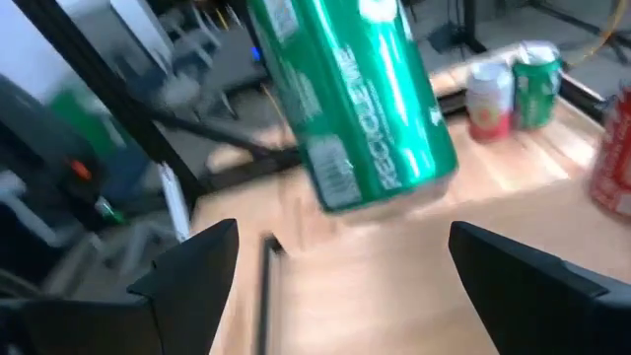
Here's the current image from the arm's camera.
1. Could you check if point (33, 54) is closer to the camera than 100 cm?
Nope
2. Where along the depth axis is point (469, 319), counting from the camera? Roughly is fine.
23 cm
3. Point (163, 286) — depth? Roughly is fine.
6 cm
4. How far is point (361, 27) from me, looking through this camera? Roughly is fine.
11 cm
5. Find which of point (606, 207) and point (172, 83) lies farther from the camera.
Point (172, 83)
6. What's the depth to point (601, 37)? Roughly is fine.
198 cm
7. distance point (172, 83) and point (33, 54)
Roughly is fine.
92 cm
